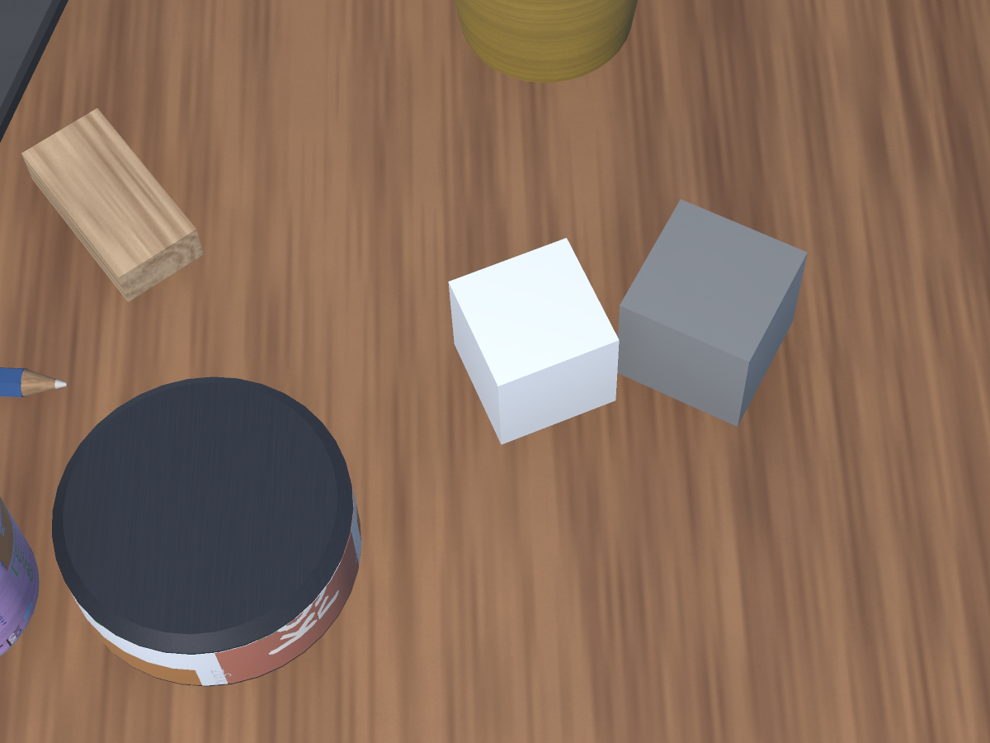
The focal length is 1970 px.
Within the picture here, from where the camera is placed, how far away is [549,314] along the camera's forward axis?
57.4 cm

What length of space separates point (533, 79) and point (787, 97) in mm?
85

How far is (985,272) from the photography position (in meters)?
0.621

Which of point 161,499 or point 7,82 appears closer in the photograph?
point 161,499

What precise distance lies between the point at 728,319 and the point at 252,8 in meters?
0.216

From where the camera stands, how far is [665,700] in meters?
0.557

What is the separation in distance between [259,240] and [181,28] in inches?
3.60

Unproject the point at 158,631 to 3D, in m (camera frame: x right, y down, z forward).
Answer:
(-0.091, 0.071, 0.534)

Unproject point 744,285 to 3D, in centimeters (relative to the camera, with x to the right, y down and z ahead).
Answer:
(7.3, -2.5, 57.3)

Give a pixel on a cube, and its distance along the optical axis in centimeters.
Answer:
(535,340), 57.0 centimeters

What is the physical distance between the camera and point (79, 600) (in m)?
0.543

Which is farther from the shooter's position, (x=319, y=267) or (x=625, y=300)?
(x=319, y=267)

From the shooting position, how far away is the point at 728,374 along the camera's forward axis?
0.573 meters

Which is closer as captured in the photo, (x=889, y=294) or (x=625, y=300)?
(x=625, y=300)

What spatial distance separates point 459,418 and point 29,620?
140 mm

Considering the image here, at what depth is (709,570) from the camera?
576mm

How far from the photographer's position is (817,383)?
60.4 centimetres

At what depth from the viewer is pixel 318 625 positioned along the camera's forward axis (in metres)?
0.557
